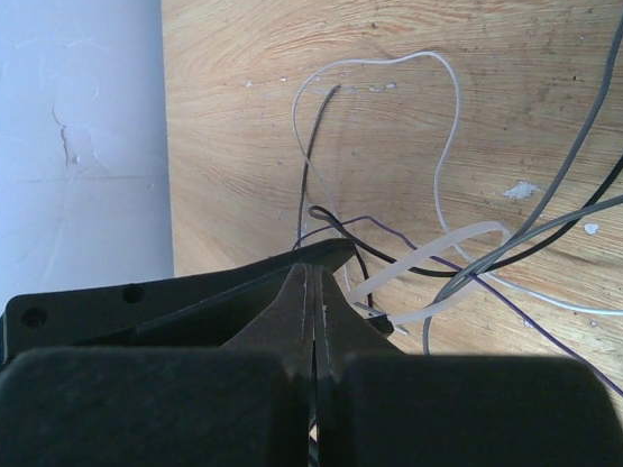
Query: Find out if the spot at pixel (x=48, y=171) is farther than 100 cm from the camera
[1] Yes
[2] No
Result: [2] No
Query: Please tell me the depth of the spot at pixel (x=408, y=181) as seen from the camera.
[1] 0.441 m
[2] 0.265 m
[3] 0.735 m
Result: [2] 0.265 m
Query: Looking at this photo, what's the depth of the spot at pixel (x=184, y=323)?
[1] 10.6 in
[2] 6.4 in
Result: [2] 6.4 in
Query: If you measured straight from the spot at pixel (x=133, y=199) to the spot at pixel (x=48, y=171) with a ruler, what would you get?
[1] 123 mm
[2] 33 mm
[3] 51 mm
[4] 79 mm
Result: [1] 123 mm
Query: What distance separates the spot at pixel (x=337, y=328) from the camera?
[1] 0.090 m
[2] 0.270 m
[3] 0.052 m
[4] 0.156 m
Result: [1] 0.090 m
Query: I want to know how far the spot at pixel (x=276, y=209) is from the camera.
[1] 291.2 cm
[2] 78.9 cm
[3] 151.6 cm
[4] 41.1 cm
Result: [4] 41.1 cm
